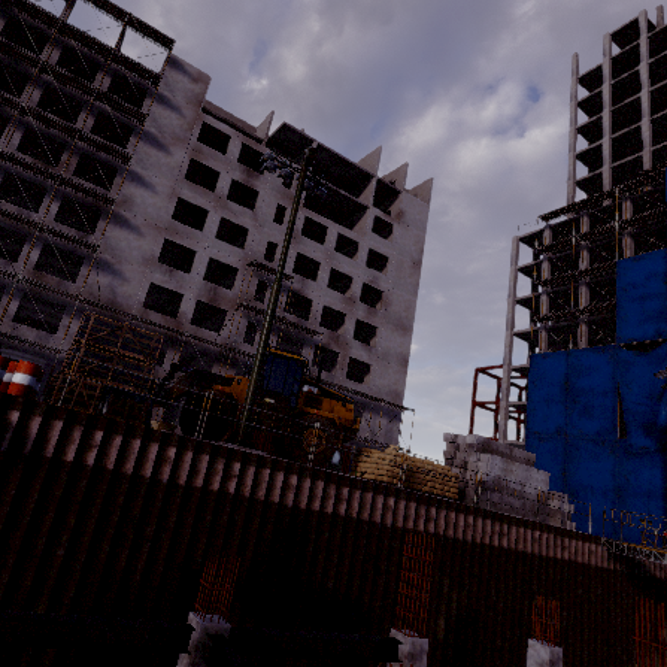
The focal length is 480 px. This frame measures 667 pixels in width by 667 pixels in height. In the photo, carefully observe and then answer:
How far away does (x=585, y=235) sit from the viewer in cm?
5003

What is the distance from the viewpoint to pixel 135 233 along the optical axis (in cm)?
3630

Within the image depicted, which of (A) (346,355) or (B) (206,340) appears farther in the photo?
(A) (346,355)

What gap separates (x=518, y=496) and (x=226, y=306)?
2690 centimetres

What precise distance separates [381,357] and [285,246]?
3334 centimetres

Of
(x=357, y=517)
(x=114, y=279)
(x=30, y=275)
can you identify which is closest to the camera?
(x=357, y=517)

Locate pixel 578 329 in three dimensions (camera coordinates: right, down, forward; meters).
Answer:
(23.19, -0.55, 48.91)

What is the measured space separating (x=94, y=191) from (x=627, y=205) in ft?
158

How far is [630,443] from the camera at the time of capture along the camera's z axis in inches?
1574

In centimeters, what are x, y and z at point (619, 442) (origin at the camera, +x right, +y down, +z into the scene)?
(2246, 857, 4107)

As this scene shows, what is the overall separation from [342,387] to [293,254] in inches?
519

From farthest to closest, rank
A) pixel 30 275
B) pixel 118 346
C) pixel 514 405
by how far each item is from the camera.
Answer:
pixel 514 405
pixel 30 275
pixel 118 346

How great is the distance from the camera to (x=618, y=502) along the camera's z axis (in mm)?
39817

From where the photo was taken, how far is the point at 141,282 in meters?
36.1

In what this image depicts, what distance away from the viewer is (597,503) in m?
41.0

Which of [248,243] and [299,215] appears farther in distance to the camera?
[299,215]

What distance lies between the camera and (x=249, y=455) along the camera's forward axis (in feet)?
46.7

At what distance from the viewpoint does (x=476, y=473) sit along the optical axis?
20027mm

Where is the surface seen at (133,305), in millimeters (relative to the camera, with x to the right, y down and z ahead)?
(-15628, -2236, 35476)

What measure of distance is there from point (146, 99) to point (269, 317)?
107 ft

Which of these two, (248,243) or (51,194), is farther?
(248,243)

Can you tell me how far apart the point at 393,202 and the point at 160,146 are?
27339 mm

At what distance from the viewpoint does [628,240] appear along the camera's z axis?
47685mm
